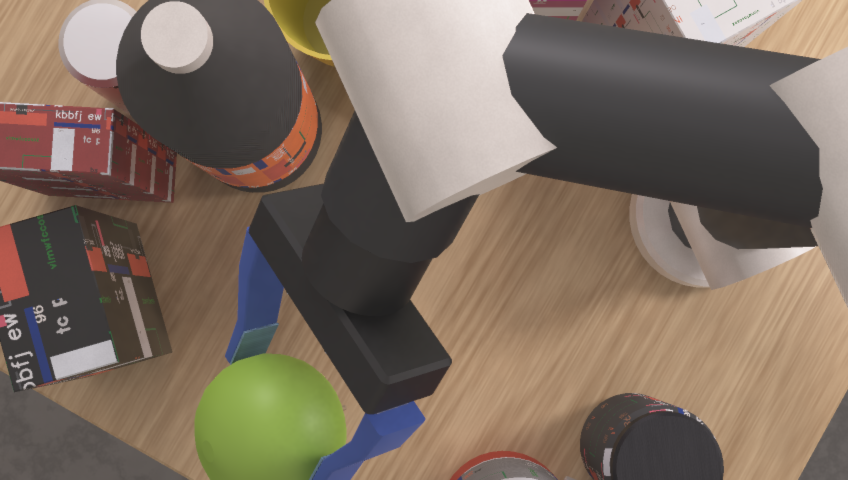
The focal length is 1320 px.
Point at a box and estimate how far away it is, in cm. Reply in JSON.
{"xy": [83, 154], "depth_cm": 71.1}
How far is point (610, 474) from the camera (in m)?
0.77
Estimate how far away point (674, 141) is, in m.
0.44
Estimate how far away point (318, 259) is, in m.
0.54
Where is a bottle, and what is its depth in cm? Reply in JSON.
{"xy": [220, 90], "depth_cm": 63.3}
